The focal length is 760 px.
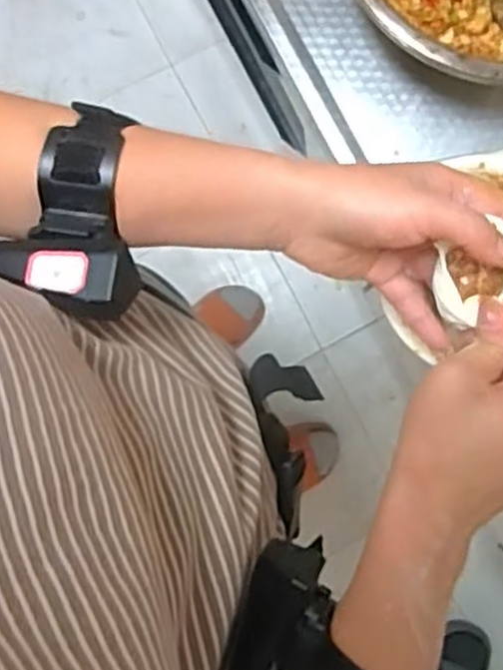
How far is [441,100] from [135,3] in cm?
105.0

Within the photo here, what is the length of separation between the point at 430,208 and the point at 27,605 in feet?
0.695

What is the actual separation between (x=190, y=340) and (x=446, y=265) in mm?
164

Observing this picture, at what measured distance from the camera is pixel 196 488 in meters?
0.395

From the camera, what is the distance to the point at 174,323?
1.531 ft

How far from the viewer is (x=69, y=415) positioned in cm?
30.3

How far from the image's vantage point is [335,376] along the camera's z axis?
1.391 meters

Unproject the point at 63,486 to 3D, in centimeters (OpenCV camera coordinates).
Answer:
(-6.5, 5.0, 29.3)

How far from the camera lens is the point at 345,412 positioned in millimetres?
1383

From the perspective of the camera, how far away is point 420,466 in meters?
0.352

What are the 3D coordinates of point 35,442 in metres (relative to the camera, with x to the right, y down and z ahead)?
(-0.073, 0.034, 0.287)

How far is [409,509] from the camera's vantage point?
0.353 meters

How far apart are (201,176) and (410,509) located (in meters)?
0.178

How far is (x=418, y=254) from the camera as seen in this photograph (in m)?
0.400

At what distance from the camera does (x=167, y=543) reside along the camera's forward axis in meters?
0.376

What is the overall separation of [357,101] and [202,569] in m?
0.365

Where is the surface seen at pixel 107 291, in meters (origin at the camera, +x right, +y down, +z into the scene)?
(-0.064, -0.022, 0.354)
